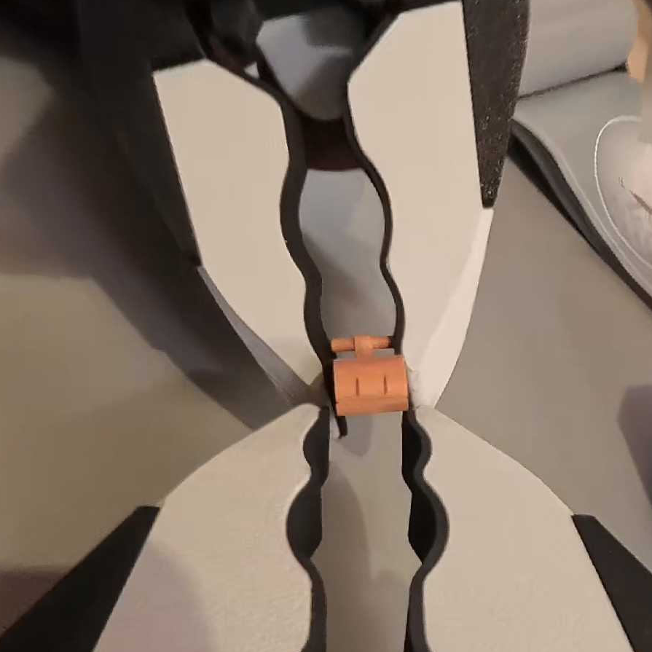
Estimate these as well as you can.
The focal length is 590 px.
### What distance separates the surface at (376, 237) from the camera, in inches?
10

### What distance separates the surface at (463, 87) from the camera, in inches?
5

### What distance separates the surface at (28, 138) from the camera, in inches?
9

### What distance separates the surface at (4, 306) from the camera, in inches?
8

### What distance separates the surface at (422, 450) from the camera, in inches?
4

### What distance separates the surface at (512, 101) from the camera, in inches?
5

